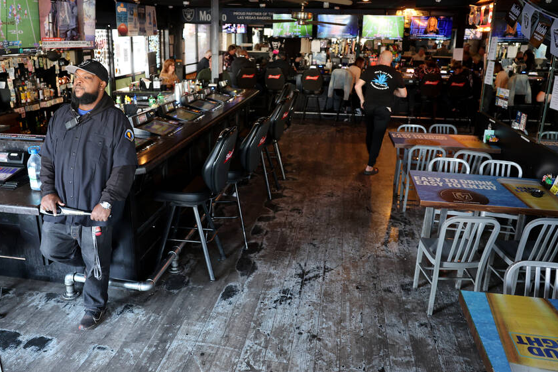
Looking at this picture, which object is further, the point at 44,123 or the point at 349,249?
the point at 44,123

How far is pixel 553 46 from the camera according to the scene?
13.8 feet

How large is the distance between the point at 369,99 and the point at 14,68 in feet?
15.5

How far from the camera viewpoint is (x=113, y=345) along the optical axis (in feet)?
9.33

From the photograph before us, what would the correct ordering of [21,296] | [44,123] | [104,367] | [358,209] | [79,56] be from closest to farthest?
[104,367]
[21,296]
[358,209]
[44,123]
[79,56]

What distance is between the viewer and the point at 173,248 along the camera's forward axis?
3735 millimetres

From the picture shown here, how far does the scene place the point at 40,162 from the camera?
3024mm

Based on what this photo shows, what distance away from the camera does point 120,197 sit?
9.24ft

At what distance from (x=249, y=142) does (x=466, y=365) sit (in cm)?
241

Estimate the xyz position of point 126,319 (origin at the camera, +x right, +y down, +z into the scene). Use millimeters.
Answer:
(-983, 859, 3100)

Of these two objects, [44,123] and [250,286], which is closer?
[250,286]

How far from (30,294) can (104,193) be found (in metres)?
1.16

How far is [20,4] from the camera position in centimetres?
722

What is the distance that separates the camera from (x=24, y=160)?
132 inches

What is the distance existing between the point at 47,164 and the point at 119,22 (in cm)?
864

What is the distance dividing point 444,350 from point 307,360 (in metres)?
0.83

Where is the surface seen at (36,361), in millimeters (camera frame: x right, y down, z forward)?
(-1354, 978, 2667)

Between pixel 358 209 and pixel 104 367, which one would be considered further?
pixel 358 209

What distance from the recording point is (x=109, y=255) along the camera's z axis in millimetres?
3015

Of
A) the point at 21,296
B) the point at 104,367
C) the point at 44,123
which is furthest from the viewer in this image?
the point at 44,123

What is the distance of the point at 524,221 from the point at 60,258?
3453 millimetres

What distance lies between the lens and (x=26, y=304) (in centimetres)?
321

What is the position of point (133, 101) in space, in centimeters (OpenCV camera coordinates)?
(-167, -96, 543)
